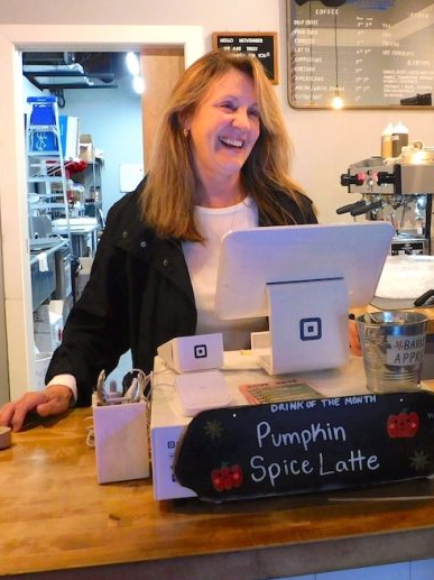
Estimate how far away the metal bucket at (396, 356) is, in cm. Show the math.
Opposite edges: (392, 310), (392, 392)
True size ≈ 13.5 cm
Size in the image = 392 − 310 = 82 px
Focal length ≈ 710 px
Distance = focal length × true size / size in the image = 710 × 13.5 / 82 = 116.9 cm
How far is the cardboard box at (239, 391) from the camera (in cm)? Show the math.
Opposite edges: (151, 391), (368, 391)
True size ≈ 34.0 cm
Size in the image = 368 − 151 = 217 px
Distance = focal length × true size / size in the image = 710 × 34.0 / 217 = 111.2 cm
